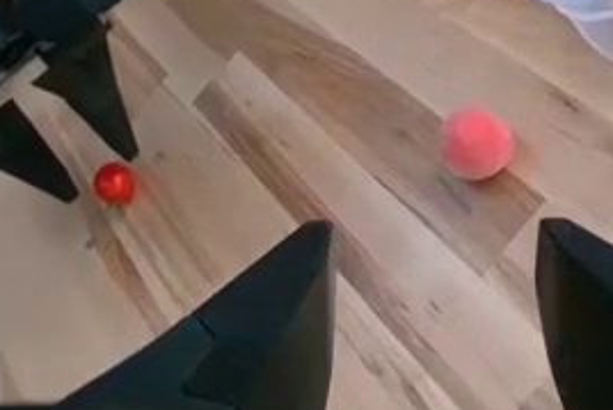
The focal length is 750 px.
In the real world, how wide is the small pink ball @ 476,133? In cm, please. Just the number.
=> 3.0
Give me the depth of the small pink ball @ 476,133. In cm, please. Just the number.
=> 32.8
